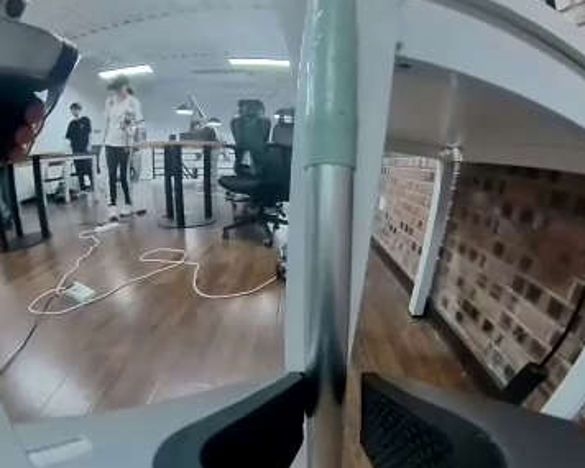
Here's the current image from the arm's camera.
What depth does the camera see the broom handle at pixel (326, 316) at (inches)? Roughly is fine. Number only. 4
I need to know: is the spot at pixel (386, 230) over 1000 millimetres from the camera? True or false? true
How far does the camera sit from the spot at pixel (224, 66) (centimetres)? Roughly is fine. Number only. 499
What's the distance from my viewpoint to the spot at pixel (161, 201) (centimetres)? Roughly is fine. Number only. 351
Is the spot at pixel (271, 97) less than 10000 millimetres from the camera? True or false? true
